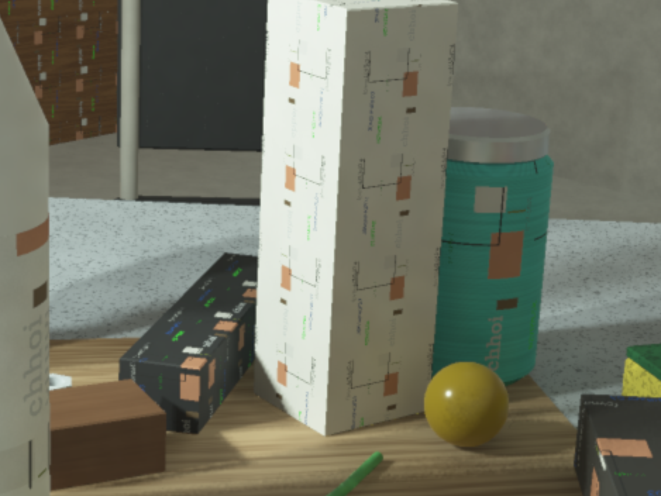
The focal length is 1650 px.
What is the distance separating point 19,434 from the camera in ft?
2.16

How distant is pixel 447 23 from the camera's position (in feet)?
2.65

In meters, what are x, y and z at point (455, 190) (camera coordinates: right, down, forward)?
(0.066, -0.030, 0.866)

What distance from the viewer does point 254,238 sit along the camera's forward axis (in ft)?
3.81

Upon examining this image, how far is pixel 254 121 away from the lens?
2.59m

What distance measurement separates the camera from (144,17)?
2.52 meters

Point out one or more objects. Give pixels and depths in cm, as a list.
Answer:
- block [104,434]: 76.4 cm
- jar [492,241]: 87.3 cm

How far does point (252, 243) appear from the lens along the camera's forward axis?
1.15m

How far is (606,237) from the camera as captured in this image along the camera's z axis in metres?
1.21

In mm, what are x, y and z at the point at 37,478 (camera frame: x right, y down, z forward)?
(-120, 94, 674)

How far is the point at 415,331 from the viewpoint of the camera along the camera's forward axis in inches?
33.49
